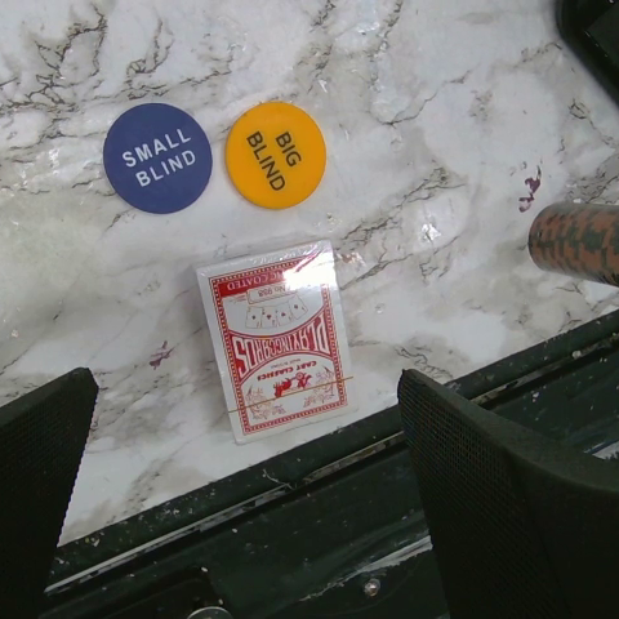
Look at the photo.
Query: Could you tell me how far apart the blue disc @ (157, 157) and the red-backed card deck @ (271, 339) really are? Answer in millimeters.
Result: 98 mm
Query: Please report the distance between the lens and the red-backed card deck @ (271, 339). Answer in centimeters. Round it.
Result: 24 cm
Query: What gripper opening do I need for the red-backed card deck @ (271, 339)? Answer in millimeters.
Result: 63 mm
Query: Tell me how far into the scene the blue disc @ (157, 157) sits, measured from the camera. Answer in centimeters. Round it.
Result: 23 cm
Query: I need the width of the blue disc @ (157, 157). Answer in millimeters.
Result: 47 mm
